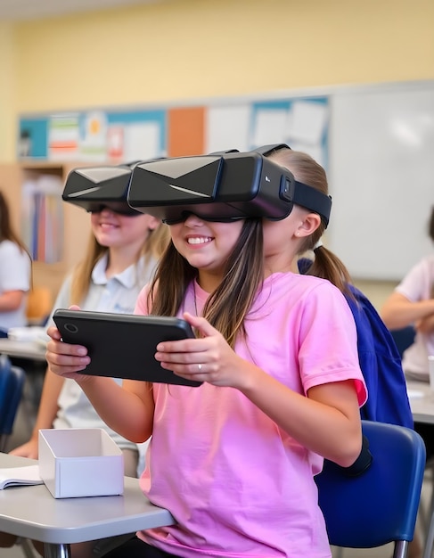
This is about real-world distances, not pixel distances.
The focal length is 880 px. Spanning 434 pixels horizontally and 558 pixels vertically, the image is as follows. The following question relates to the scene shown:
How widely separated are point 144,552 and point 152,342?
0.41 m

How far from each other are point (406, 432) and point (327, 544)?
0.26m

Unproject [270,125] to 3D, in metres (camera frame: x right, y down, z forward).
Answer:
(0.33, -0.94, 5.36)

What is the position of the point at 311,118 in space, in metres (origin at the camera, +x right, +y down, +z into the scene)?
(0.56, -0.95, 5.20)

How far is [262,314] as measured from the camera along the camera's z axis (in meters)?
1.40

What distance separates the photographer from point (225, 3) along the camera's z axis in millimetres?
5539

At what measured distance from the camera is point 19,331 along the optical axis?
147 inches

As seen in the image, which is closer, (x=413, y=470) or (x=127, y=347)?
(x=127, y=347)

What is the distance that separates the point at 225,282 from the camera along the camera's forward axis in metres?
1.40

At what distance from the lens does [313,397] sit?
52.3 inches

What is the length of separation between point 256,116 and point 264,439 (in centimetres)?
425

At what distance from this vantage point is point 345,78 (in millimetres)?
5109

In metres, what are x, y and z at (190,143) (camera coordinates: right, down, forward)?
(-0.17, -0.87, 5.65)

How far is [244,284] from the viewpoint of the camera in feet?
4.58

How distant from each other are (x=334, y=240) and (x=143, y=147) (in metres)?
1.50

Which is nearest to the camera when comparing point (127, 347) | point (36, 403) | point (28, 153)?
point (127, 347)

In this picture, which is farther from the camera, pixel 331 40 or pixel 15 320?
pixel 331 40

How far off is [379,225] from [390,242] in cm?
12

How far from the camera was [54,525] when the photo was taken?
46.8 inches

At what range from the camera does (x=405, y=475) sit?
4.93 ft

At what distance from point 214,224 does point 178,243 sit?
2.9 inches

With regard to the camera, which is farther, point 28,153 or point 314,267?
point 28,153

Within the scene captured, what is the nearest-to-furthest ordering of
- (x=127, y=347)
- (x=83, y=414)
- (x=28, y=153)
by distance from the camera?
1. (x=127, y=347)
2. (x=83, y=414)
3. (x=28, y=153)
